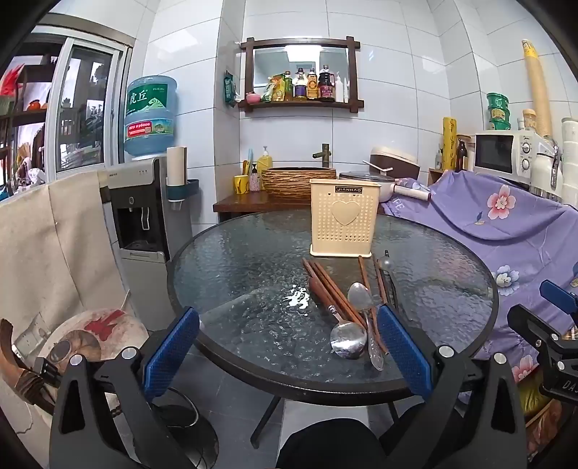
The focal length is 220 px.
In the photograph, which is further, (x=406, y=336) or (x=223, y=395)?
(x=223, y=395)

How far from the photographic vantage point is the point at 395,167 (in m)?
1.051

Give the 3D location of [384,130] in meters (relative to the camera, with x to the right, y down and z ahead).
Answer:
(0.618, -0.724, 1.195)

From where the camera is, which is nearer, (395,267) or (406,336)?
(406,336)

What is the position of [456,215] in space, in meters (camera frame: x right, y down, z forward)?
(0.741, -0.118, 0.769)

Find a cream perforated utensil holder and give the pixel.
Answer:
(345, 217)

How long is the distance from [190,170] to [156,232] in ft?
1.206

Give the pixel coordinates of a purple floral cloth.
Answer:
(506, 224)

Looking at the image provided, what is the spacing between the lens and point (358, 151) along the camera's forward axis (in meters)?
1.270

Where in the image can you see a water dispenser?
(145, 209)

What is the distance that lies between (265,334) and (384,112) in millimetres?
1455

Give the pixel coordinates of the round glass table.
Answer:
[235, 260]

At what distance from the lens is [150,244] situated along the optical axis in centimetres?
88.6

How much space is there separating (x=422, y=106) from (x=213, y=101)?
51.51 inches

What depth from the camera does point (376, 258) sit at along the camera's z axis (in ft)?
1.474

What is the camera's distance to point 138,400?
0.137 feet

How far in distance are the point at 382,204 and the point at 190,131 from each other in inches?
39.49

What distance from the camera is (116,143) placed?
2.635 feet

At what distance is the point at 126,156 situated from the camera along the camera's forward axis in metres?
0.860

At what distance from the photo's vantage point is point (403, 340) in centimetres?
7.7

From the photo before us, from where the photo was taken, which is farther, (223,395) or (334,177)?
(334,177)
